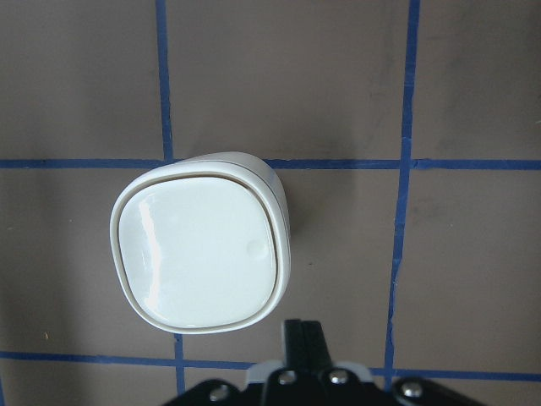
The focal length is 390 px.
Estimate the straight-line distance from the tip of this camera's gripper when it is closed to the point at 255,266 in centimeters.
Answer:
12.5

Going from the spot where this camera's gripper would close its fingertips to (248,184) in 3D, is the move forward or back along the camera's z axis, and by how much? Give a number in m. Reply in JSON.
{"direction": "forward", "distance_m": 0.110}

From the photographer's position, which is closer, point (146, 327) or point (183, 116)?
point (183, 116)

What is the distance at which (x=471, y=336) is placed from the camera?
42.9cm

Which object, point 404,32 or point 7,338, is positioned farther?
point 7,338

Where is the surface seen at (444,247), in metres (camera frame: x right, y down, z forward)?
(0.177, 0.049, 0.409)

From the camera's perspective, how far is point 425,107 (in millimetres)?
379

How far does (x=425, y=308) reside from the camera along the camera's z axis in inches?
16.77

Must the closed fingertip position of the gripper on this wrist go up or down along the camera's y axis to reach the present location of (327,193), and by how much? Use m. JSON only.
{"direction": "up", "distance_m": 0.067}

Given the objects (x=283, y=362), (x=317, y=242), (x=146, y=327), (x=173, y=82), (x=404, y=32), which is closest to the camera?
(x=283, y=362)

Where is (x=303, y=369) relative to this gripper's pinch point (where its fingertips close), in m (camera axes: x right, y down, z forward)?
(-0.002, -0.008, -0.040)

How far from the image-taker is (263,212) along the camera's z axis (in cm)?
27.3

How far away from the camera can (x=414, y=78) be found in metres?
0.374

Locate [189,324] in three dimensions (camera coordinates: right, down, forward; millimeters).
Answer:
(-65, 93, 294)

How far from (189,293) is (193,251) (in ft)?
0.110

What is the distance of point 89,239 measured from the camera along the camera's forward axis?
0.434 m

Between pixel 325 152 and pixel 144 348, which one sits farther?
pixel 144 348

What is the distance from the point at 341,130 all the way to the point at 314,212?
0.290 feet

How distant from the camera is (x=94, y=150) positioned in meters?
0.410

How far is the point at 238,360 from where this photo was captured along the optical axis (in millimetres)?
458

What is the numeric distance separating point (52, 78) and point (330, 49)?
0.280m

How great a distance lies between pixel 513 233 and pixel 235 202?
0.303 m

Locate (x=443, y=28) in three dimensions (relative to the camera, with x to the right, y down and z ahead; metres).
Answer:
(0.156, -0.160, 0.362)

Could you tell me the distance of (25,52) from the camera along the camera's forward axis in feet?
1.285

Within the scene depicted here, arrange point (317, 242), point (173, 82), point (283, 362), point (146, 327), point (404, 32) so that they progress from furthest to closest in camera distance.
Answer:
point (146, 327), point (317, 242), point (173, 82), point (404, 32), point (283, 362)

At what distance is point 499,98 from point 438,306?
0.222m

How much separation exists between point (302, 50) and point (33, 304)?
0.419m
